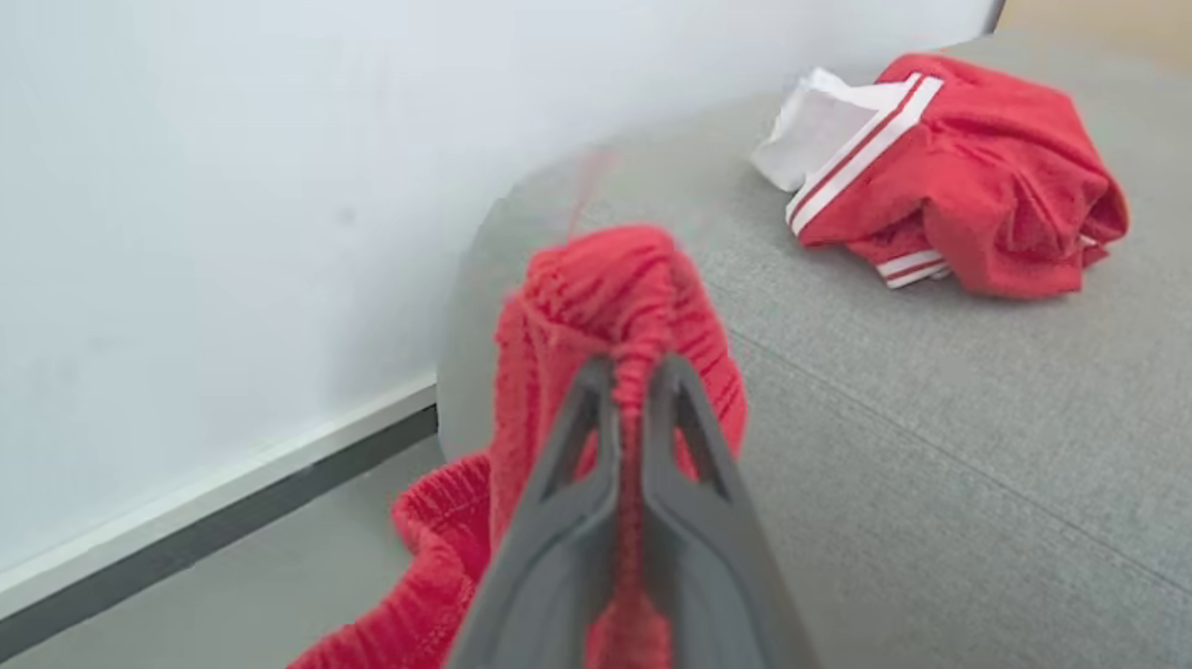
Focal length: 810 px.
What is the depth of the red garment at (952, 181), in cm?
41.6
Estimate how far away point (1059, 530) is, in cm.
34.9
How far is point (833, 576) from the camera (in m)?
0.392
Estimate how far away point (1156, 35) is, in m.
1.207
